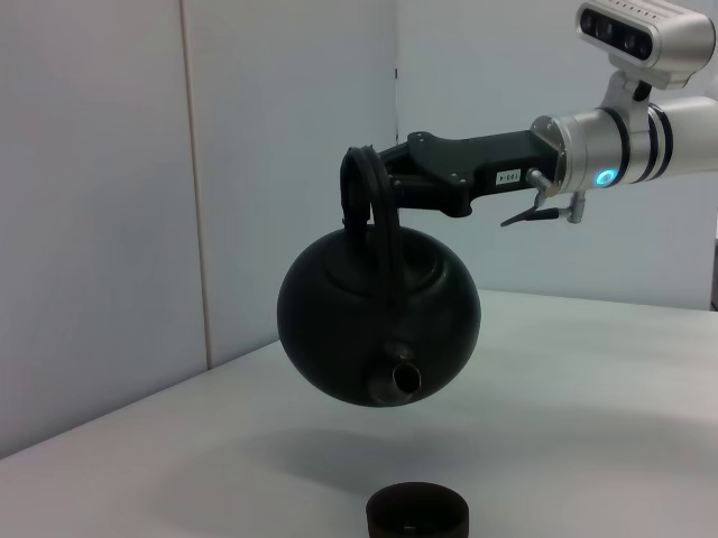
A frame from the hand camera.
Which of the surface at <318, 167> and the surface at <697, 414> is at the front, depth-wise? The surface at <697, 414> is in front.
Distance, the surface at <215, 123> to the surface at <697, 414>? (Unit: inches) My estimate is 18.5in.
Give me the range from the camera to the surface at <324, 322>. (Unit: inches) 14.8in from the camera.
